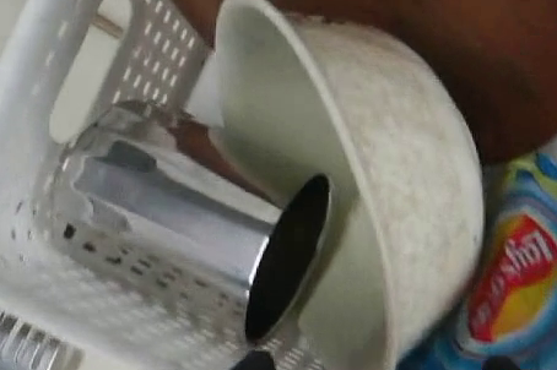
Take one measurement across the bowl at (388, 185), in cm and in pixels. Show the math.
Real size ~ 8.6 cm
Opposite edges: (283, 13), (429, 327)
Apparent size = sqrt((429 - 283)**2 + (327 - 13)**2) = 346 px
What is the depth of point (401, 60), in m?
0.149
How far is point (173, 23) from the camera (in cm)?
21.4
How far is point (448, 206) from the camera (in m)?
0.146
